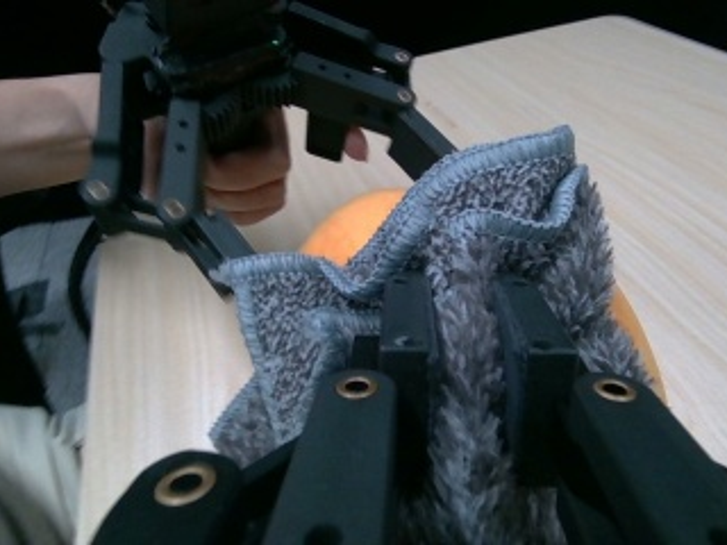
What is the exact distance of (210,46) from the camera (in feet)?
0.62

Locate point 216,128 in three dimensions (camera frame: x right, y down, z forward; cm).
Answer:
(-5.3, -5.3, 18.7)

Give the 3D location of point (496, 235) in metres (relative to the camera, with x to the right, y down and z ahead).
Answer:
(0.024, -0.007, 0.088)

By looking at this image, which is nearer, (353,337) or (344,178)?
(353,337)

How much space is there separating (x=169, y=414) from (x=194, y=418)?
1.4cm

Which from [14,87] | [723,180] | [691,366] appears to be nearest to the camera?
[691,366]

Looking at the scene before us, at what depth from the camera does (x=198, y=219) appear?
153 millimetres

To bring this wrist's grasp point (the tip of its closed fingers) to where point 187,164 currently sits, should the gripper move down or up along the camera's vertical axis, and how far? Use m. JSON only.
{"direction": "up", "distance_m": 0.041}

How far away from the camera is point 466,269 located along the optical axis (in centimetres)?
8.7

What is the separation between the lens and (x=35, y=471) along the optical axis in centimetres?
33.2

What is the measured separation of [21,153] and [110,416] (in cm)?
15.1

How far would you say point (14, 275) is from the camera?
1.49m

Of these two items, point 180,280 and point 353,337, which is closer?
point 353,337

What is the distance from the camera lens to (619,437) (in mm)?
56

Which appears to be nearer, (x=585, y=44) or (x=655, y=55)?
(x=655, y=55)

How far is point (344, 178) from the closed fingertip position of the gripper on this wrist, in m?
0.28

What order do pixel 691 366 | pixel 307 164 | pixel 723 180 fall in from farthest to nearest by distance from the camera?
1. pixel 307 164
2. pixel 723 180
3. pixel 691 366

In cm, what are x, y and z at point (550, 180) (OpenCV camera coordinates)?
(3.6, -1.8, 9.3)

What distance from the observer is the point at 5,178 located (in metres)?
0.29

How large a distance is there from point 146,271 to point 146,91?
0.17 metres

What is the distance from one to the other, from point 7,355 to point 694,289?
0.53 metres

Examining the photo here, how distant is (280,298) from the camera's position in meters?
0.10

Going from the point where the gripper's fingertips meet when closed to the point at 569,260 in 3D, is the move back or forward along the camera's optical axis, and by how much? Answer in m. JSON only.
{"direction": "back", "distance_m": 0.019}

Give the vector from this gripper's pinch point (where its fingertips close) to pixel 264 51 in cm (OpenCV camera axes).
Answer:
(-5.6, -9.1, 8.1)

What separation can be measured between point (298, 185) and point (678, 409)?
11.20 inches

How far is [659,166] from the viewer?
34.2 cm

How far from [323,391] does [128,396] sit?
0.22 meters
